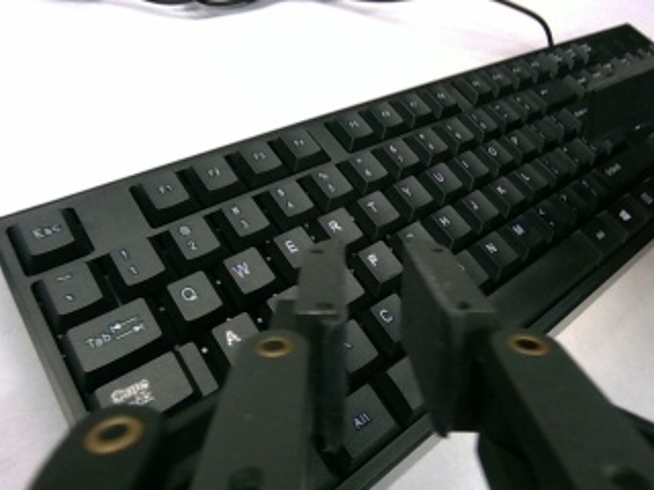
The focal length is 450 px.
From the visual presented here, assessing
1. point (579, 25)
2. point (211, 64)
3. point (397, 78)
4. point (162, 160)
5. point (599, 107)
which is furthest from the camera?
point (579, 25)

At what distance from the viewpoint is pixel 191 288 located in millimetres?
138

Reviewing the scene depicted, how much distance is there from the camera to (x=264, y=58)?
0.808 ft

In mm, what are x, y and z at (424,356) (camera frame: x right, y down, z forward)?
(19, 22, 88)

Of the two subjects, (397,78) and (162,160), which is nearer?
(162,160)

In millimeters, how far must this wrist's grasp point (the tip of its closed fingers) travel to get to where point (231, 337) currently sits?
49

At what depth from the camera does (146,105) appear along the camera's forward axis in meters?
0.21

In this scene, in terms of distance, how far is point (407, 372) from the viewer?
0.460ft

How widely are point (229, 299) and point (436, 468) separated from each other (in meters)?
0.09

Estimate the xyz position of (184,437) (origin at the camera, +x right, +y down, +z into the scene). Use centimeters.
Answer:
(-2.0, 2.7, 6.3)

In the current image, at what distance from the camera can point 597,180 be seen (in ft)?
0.70

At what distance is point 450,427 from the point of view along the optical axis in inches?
3.06

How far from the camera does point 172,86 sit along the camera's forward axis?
0.713ft

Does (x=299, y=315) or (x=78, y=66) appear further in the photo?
(x=78, y=66)

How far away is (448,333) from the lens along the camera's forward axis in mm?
75

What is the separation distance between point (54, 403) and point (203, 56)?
0.593 feet

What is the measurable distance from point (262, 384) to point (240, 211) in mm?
102

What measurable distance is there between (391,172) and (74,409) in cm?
13.9

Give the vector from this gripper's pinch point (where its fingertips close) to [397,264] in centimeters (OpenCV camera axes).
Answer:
(1.3, -0.1, 4.6)

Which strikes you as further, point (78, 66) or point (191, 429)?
point (78, 66)

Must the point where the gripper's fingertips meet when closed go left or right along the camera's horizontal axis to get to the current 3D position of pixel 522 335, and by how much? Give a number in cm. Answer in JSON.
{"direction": "right", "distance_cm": 1.9}

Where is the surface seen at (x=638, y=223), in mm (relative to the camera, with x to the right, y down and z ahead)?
(147, -10, 204)

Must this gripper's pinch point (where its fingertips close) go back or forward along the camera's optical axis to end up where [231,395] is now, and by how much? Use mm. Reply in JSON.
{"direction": "back", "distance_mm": 53}

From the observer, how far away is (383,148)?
190mm

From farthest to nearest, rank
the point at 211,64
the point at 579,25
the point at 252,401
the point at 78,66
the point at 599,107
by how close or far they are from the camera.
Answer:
the point at 579,25 > the point at 211,64 > the point at 78,66 > the point at 599,107 > the point at 252,401

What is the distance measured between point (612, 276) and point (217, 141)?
19.6cm

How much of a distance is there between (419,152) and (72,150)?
5.77 inches
